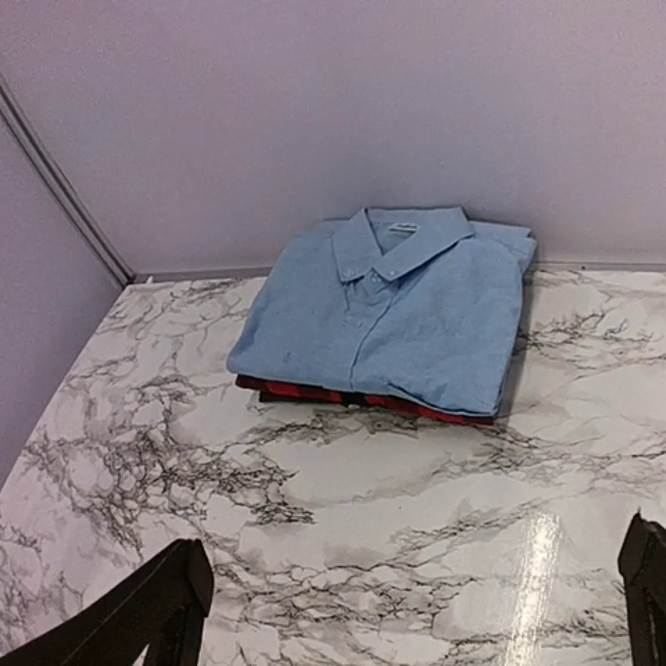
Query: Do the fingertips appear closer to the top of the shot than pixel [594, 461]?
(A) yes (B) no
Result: (B) no
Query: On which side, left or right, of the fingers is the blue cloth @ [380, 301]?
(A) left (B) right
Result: (A) left
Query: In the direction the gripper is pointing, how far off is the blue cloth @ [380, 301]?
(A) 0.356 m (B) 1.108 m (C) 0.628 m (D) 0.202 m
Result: (A) 0.356 m
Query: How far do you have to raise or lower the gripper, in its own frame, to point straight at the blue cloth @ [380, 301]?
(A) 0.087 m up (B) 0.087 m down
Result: (B) 0.087 m down
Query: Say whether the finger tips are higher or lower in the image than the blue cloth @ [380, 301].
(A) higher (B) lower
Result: (B) lower
